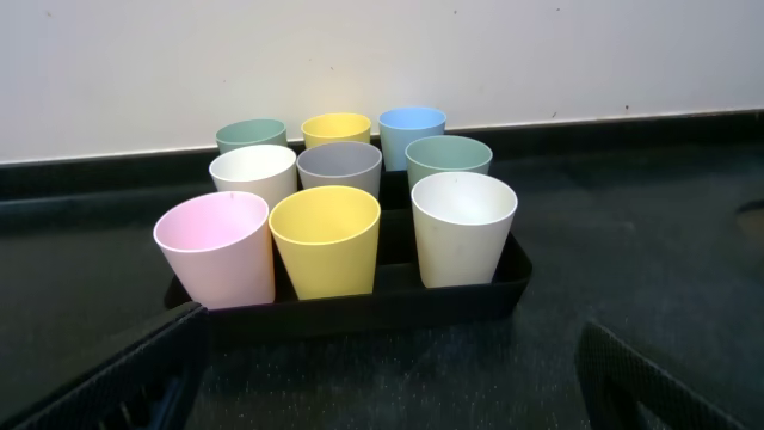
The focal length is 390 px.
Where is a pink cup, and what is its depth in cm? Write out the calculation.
Pixel: (210, 232)
Opposite edges: (208, 194), (219, 307)
Span in pixels = √((219 - 208)² + (307 - 194)²) = 114 px
True span ≈ 8.3 cm
Distance = focal length × true span / span in pixels = 390 × 8.3 / 114 = 28.4 cm
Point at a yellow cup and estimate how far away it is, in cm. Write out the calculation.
Pixel: (325, 219)
Opposite edges: (321, 186), (332, 296)
Span in pixels = √((332 - 321)² + (296 - 186)²) = 111 px
True span ≈ 8.3 cm
Distance = focal length × true span / span in pixels = 390 × 8.3 / 111 = 29.2 cm
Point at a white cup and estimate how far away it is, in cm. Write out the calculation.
Pixel: (466, 202)
Opposite edges: (462, 172), (470, 283)
Span in pixels = √((470 - 462)² + (283 - 172)²) = 111 px
True span ≈ 8.2 cm
Distance = focal length × true span / span in pixels = 390 × 8.2 / 111 = 28.8 cm
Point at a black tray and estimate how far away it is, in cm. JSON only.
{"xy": [401, 306], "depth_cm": 26.9}
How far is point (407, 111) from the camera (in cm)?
44.1
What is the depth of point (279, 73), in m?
0.431
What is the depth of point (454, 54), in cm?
44.3
